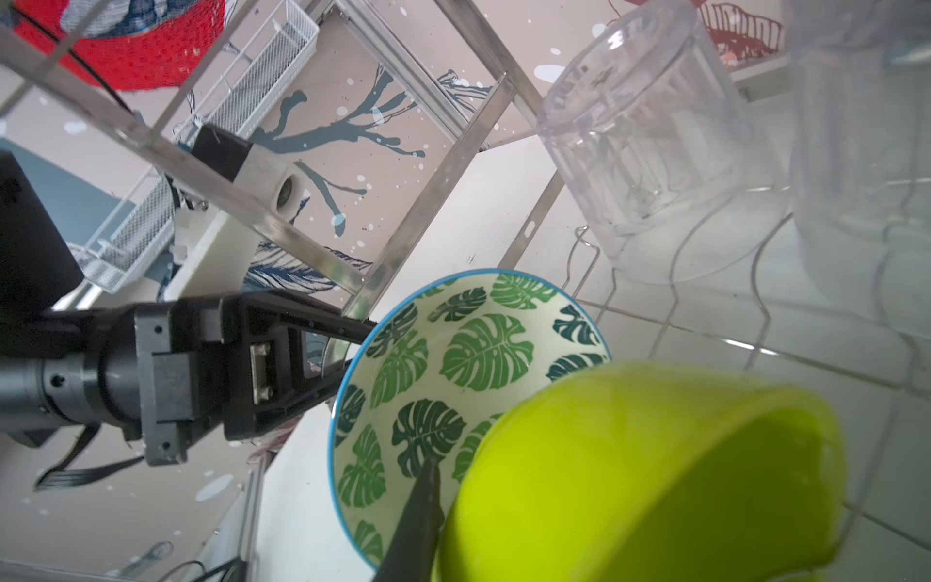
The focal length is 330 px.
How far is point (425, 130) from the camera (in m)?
0.677
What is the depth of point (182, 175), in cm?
14.6
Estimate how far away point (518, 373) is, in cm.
16.7
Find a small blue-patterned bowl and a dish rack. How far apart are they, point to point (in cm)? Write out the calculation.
Small blue-patterned bowl: pixel (476, 342), depth ≈ 16.3 cm
Dish rack: pixel (124, 247), depth ≈ 47.9 cm
Offset across the image ≈ 51.1 cm
Depth offset = 47.9 - 16.3 = 31.6 cm
Total distance = sqrt(offset across the image^2 + depth offset^2) = sqrt(51.1^2 + 31.6^2) = 60.1 cm
